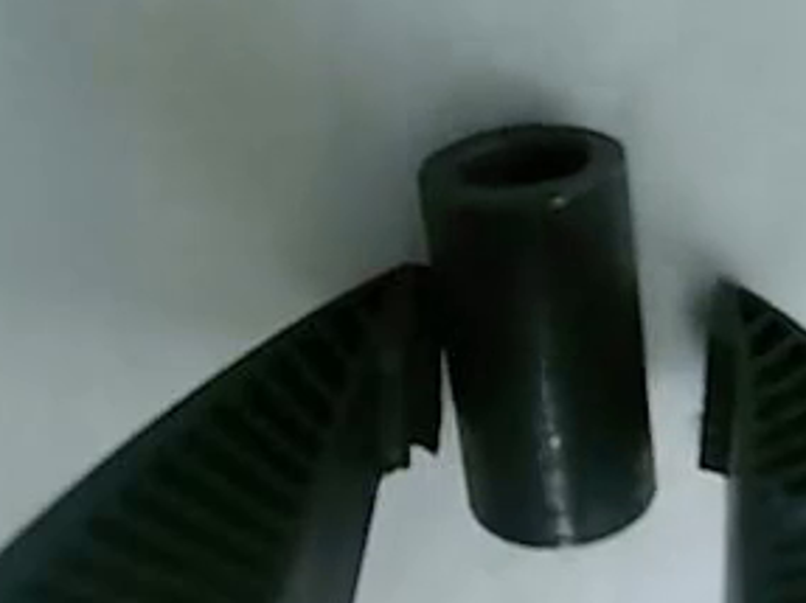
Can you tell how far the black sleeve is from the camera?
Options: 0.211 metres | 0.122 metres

0.122 metres

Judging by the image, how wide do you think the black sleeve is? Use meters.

0.020 metres

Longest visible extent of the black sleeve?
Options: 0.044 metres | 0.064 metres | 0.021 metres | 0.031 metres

0.044 metres

